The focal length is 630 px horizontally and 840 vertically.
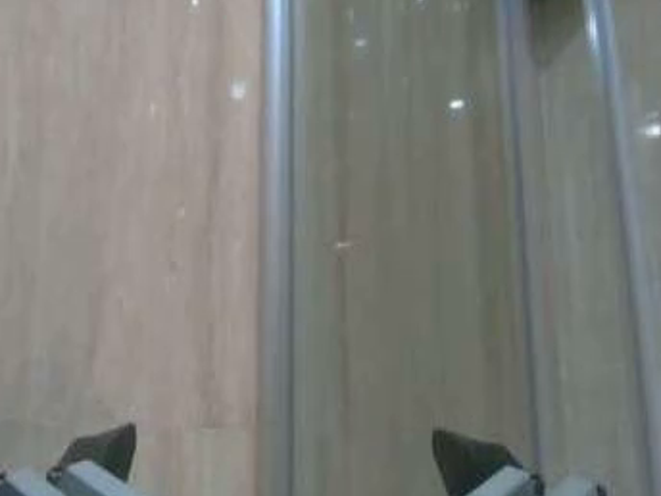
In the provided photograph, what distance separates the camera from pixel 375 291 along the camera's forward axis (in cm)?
77.1

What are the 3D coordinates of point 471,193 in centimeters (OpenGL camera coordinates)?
(15.0, 4.6, -69.7)

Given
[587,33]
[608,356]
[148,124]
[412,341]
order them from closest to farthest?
[608,356], [587,33], [412,341], [148,124]

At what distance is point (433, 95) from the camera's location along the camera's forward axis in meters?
0.750

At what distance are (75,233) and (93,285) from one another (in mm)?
50

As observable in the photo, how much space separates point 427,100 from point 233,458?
0.417 m

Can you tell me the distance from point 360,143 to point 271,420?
29.7 centimetres

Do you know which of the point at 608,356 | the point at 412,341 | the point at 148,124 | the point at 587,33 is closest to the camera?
the point at 608,356

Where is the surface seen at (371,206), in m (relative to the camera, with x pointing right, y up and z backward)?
(0.050, 0.040, -0.791)

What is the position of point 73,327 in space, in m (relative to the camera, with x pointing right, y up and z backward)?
(-0.293, -0.068, -0.690)

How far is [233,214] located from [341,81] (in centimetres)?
20.1

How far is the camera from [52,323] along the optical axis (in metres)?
0.673

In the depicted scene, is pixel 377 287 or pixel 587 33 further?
pixel 377 287

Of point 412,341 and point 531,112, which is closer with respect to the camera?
point 531,112

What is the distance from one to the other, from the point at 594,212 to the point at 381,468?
0.304 meters

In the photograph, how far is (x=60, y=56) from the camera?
72.2 cm

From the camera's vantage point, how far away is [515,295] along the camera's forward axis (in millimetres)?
647

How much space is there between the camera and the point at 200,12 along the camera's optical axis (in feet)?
2.881

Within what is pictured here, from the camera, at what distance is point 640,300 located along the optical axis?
600 millimetres

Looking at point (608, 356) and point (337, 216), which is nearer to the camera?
point (608, 356)

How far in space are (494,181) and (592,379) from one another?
0.572 ft

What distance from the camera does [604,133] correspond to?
63.7cm

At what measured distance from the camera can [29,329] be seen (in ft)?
2.149
